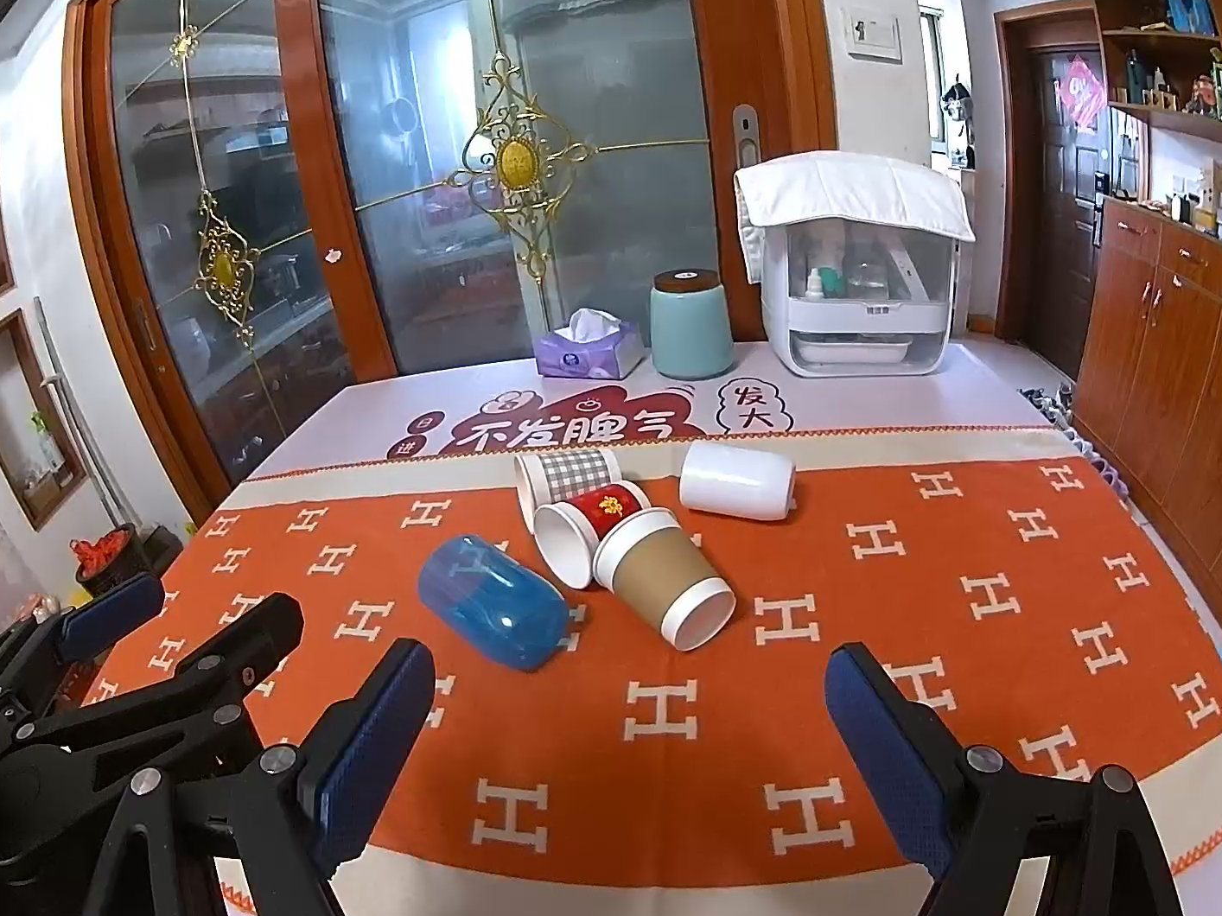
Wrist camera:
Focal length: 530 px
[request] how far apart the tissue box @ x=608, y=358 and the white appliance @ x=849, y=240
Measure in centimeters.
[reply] 37.2
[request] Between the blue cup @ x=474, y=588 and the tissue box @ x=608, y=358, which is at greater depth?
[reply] tissue box
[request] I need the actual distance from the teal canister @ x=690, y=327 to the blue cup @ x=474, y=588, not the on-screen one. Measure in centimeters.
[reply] 46.8
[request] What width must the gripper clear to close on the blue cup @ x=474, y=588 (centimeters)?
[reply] 6.7
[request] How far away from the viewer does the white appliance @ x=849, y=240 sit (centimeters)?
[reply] 58.3
